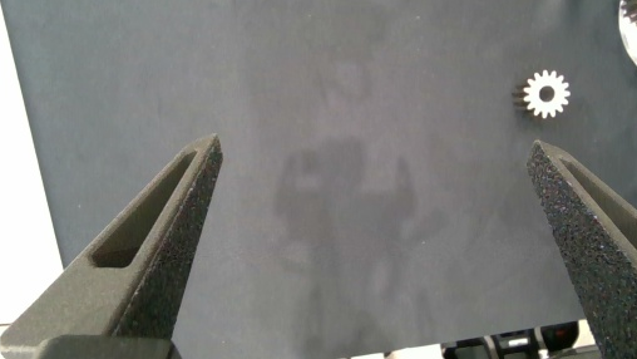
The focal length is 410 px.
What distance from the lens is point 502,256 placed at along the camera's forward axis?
15.65 inches

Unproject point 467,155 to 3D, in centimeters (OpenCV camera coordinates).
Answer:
(14.5, -2.4, 38.7)

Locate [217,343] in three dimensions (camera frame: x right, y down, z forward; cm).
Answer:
(-10.1, 16.5, 42.1)

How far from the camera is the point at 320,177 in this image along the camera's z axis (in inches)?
15.60

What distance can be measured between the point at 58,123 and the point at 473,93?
1.310ft

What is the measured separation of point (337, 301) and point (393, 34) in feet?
0.873

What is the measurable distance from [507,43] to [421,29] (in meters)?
0.083

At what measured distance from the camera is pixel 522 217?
0.392 meters

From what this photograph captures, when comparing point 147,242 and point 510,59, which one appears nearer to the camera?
point 147,242

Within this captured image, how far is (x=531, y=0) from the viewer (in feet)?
1.203

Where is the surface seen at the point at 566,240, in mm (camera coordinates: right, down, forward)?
(64, 16, 102)

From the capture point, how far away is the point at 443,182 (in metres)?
0.391

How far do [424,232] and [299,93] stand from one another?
0.182m

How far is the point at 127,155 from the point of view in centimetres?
40.0

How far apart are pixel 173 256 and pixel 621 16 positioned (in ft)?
1.486

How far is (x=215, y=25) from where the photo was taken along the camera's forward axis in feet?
1.254

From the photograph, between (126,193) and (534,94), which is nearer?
(534,94)

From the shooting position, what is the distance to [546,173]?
11.3 cm

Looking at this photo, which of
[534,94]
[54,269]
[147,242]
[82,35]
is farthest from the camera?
[54,269]

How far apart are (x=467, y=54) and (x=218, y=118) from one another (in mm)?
245

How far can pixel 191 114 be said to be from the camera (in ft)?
1.290

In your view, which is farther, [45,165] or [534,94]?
[45,165]

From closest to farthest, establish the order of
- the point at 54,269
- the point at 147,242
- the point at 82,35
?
the point at 147,242
the point at 82,35
the point at 54,269
